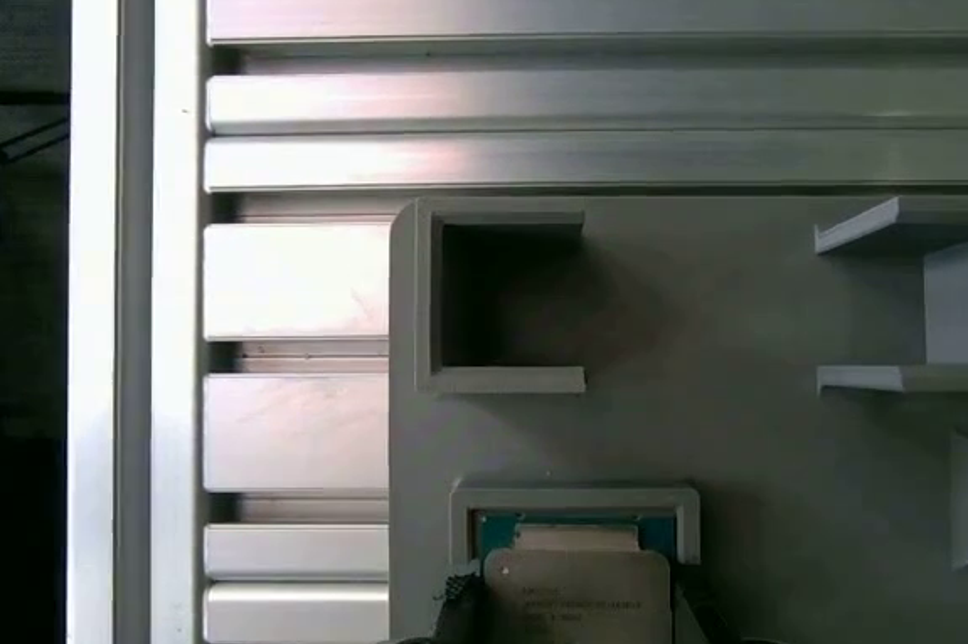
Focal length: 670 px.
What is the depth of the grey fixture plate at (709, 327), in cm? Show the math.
Real size ≈ 14.1 cm
Opposite edges: (391, 463), (950, 463)
Size in the image = 950 - 391 = 559 px
Distance from the camera = focal length × real size / size in the image = 670 × 14.1 / 559 = 16.9 cm
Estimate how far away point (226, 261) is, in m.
0.178
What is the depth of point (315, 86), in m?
0.179
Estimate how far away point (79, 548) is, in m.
0.176
